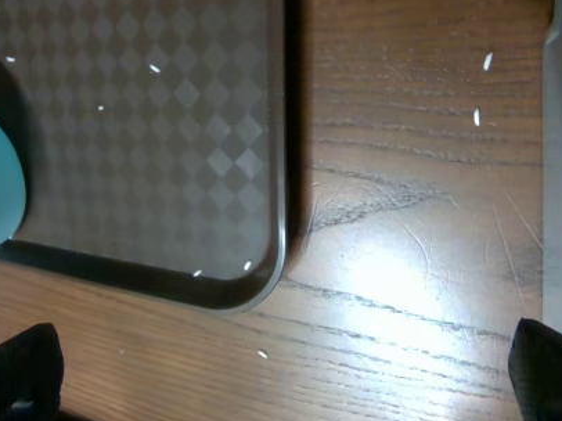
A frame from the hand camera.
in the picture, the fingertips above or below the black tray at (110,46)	below
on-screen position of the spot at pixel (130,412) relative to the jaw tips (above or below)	below
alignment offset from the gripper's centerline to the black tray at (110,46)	100 mm left; 44 mm up
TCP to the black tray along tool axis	186 mm
